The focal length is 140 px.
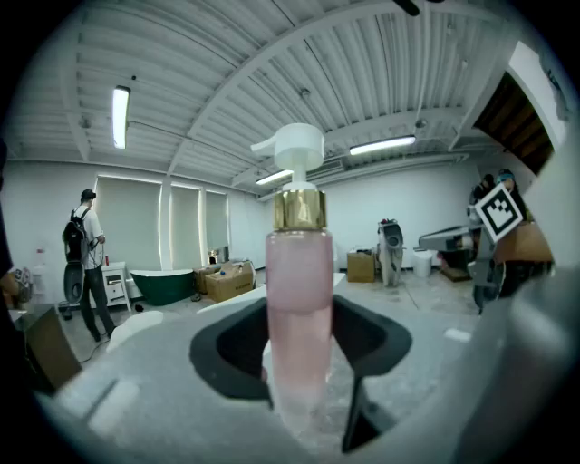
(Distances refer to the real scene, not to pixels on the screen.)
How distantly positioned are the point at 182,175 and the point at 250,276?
2.667 m

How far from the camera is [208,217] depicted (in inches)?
125.64

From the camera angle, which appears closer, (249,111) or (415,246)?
(249,111)

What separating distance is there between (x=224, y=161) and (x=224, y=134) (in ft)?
2.818

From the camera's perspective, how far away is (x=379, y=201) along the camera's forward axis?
116.71 inches

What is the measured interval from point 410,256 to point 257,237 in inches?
169.75

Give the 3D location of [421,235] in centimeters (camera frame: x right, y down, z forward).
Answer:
(285.7, 18.0, 244.9)

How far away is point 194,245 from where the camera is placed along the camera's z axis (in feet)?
9.304

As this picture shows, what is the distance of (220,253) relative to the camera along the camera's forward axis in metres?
3.396

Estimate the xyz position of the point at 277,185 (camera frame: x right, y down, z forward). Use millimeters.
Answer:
(-586, -1351, 4245)

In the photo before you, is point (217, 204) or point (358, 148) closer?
point (358, 148)

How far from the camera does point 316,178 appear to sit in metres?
3.306

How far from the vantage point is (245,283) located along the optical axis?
93.05 inches

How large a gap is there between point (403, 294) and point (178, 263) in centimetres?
445.9

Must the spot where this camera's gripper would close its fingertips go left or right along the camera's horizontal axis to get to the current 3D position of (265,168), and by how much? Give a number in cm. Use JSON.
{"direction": "left", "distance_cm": 68.8}

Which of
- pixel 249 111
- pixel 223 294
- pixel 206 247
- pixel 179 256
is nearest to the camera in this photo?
pixel 249 111

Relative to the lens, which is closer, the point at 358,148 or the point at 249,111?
the point at 249,111

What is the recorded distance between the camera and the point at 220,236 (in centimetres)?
343.0

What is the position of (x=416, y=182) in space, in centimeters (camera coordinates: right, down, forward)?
(280.1, -104.3, 248.2)

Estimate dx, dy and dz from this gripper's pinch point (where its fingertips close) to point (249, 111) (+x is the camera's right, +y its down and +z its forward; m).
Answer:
(-0.641, -1.644, 1.364)

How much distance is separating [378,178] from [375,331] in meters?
3.738

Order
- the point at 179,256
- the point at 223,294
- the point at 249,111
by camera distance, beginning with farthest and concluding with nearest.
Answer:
the point at 179,256
the point at 223,294
the point at 249,111

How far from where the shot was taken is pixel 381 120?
1.565m

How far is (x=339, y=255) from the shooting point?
11.375ft

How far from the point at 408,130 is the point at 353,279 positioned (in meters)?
3.081

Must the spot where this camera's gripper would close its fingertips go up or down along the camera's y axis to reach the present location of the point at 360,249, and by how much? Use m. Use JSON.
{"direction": "down", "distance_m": 0.420}

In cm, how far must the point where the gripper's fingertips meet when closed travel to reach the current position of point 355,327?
5.8
